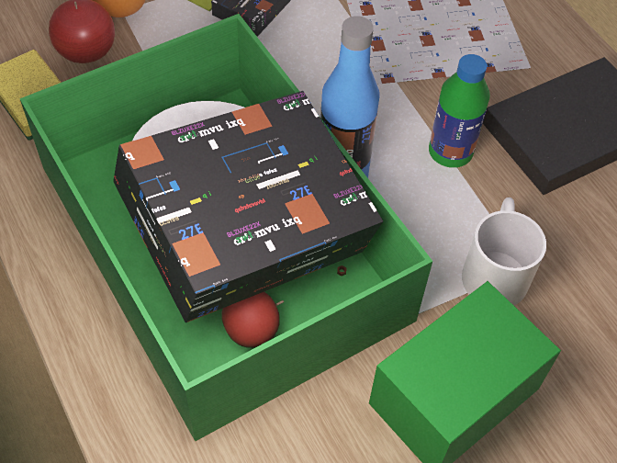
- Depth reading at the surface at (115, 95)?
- about 102.9cm
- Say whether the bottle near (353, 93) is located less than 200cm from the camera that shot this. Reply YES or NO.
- YES
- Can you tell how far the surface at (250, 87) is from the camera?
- about 110.3cm
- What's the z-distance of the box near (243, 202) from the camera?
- about 84.3cm
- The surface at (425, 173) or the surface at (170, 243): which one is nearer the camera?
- the surface at (170, 243)
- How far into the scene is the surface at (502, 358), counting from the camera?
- about 85.0cm
